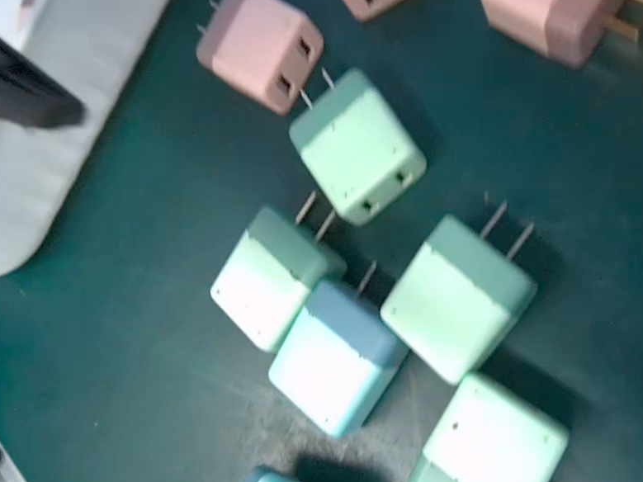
Operator: Give me the depth of the spot at <16, 398>. Round it.
Robot: about 0.32 m
Operator: Give me the depth of the spot at <91, 447>. Round it.
Robot: about 0.29 m
Operator: Give me the depth of the spot at <545, 59>. Round it.
Robot: about 0.23 m
